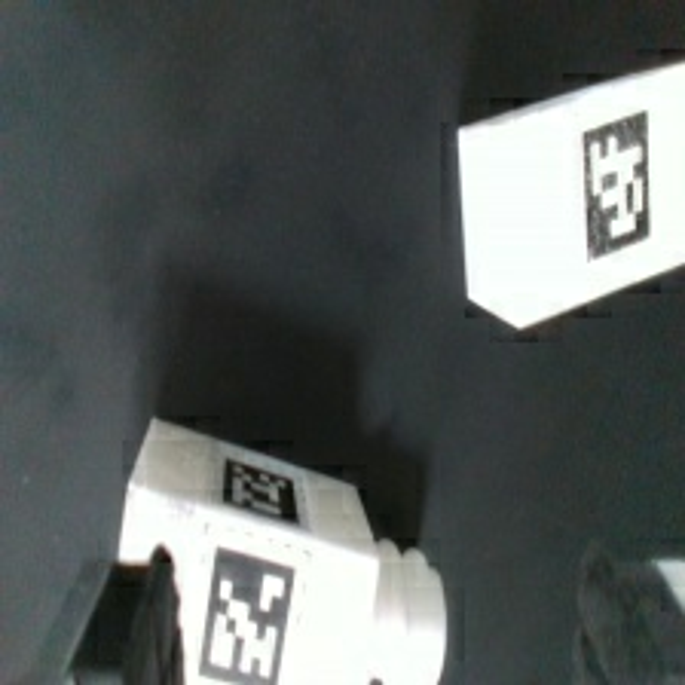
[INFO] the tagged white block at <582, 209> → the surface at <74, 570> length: 15.3 centimeters
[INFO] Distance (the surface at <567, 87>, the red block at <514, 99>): Not in the image
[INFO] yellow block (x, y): Can't see any yellow block
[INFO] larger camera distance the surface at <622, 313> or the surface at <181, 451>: The surface at <622, 313>
